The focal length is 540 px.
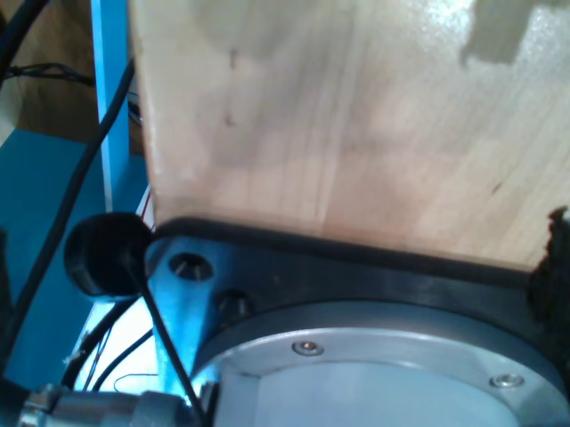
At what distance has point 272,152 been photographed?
0.12 m

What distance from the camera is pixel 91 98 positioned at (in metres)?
1.20

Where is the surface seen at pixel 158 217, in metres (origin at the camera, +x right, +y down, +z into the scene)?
(-0.032, 0.000, 0.140)

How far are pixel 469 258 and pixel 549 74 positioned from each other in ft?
0.17

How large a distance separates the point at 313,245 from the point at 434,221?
0.099 ft

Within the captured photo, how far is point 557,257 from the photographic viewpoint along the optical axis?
12.6 cm

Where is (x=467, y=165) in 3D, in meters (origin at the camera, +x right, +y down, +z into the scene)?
(0.040, -0.011, 0.117)

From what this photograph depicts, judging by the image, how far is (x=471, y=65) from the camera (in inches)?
3.98

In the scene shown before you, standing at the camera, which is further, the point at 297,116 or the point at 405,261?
the point at 405,261

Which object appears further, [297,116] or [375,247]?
[375,247]

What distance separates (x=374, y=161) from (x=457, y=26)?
0.03m

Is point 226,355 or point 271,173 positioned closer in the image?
point 271,173

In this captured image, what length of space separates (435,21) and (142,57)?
55mm

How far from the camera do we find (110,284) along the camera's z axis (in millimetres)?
150

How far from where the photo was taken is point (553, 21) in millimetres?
94

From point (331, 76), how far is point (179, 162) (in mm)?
42

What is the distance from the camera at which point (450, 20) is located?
9.6cm

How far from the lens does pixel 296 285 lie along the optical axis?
0.14 meters

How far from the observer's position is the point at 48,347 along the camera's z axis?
1.07 m

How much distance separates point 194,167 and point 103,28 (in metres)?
0.89

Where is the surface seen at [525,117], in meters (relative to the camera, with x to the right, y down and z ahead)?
(0.048, -0.020, 0.108)
